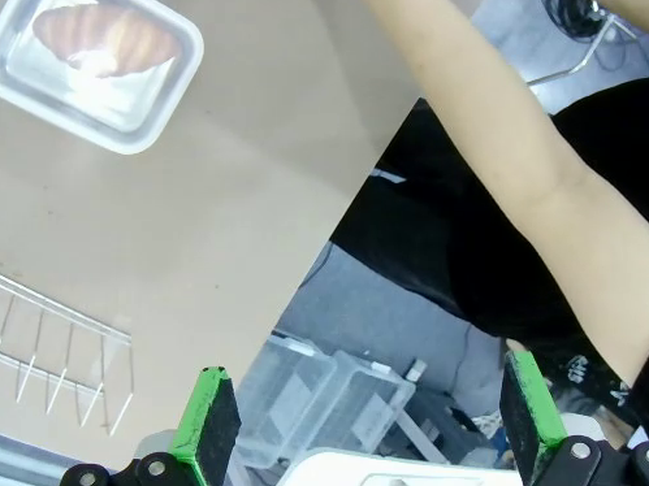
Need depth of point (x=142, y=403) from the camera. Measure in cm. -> About 54.3 cm
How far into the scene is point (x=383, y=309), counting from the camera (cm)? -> About 182.2 cm
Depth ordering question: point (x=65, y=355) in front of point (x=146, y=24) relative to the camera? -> Nope
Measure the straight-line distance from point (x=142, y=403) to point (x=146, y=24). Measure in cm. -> About 43.5 cm
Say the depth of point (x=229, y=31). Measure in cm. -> About 45.0 cm
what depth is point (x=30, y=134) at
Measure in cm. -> About 39.6 cm
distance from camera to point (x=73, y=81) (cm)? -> About 40.0 cm
